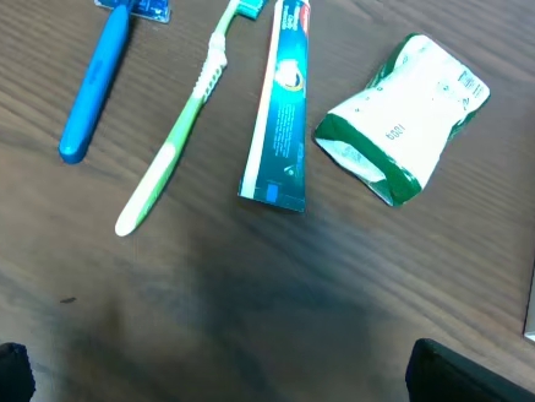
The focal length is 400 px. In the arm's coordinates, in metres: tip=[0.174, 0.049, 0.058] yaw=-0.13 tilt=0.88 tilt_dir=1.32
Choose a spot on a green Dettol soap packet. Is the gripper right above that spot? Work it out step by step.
Green Dettol soap packet: pixel (385, 134)
Going straight down, the gripper lands at: (181, 375)
Offset right in the picture ≈ 0.087 m
Offset up in the picture ≈ 0.103 m
Picture right, in the arm's axes = (cos(yaw), sin(yaw)) = (cos(-0.13), sin(-0.13)) = (0.992, -0.130)
Picture up, in the arm's axes = (-sin(yaw), cos(yaw)) = (0.130, 0.992)
Move = offset right × picture right + offset up × picture up = 0.087 × (0.992, -0.130) + 0.103 × (0.130, 0.992) = (0.100, 0.091) m
Target = tip + move = (0.174, 0.049) + (0.100, 0.091) = (0.274, 0.140) m
Length of the move = √(0.100² + 0.091²) = 0.135 m
Lined up (within 0.02 m)? 0.135 ≥ 0.02, so no
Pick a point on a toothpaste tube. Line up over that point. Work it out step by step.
Toothpaste tube: pixel (273, 178)
Going straight down, the gripper lands at: (181, 375)
Offset right in the picture ≈ 0.041 m
Offset up in the picture ≈ 0.089 m
Picture right, in the arm's axes = (cos(yaw), sin(yaw)) = (cos(-0.13), sin(-0.13)) = (0.992, -0.130)
Picture up, in the arm's axes = (-sin(yaw), cos(yaw)) = (0.130, 0.992)
Move = offset right × picture right + offset up × picture up = 0.041 × (0.992, -0.130) + 0.089 × (0.130, 0.992) = (0.052, 0.083) m
Target = tip + move = (0.174, 0.049) + (0.052, 0.083) = (0.226, 0.132) m
Length of the move = √(0.052² + 0.083²) = 0.098 m
Already lined up (within 0.02 m)? 0.098 ≥ 0.02, so no
